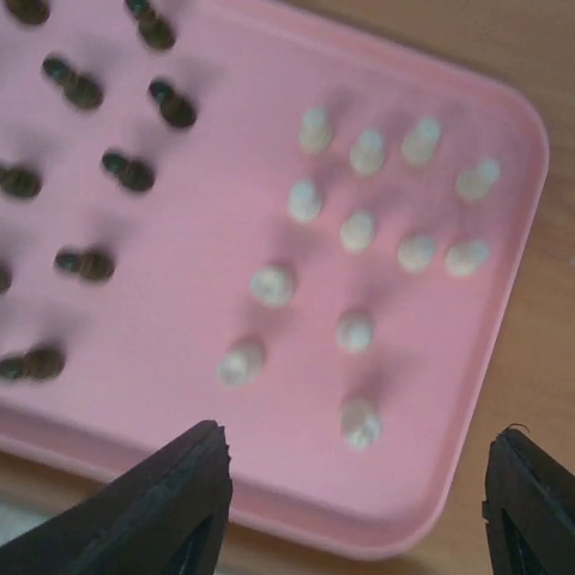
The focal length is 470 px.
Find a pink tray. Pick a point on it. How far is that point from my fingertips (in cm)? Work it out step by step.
Where the fingertips would meet: at (362, 453), depth ~ 9.5 cm
Pink tray: at (145, 338), depth ~ 21.0 cm
Ahead = object depth - fingertip depth = 21.0 - 9.5 = 11.5 cm
Right of the fingertips ~ -9.6 cm
Down from the fingertips ~ -1.1 cm
Straight-line distance = sqrt(ahead**2 + right**2 + down**2) = sqrt(11.5**2 + (-9.6)**2 + (-1.1)**2) = 15.0 cm
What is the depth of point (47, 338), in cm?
20.6
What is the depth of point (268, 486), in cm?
21.0
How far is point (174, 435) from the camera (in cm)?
20.8
